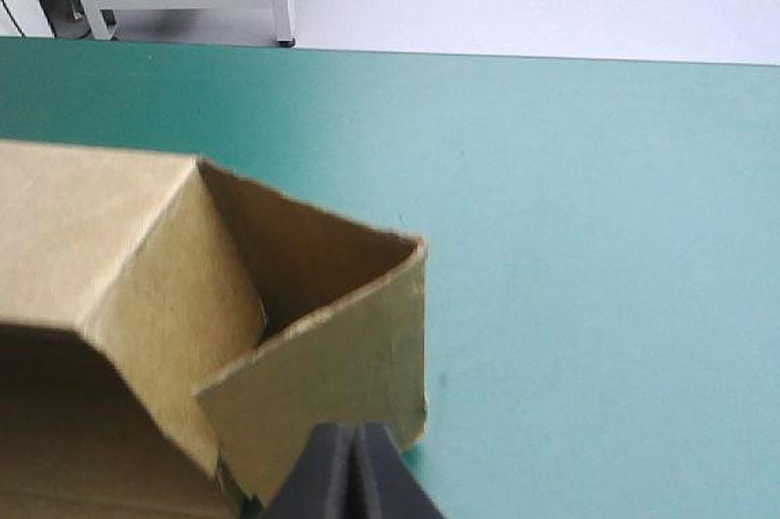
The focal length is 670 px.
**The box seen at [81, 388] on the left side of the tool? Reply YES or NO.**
YES

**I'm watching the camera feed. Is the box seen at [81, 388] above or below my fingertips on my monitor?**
Above

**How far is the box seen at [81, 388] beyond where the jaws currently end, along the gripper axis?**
About 285mm

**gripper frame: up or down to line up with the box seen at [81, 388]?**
Down

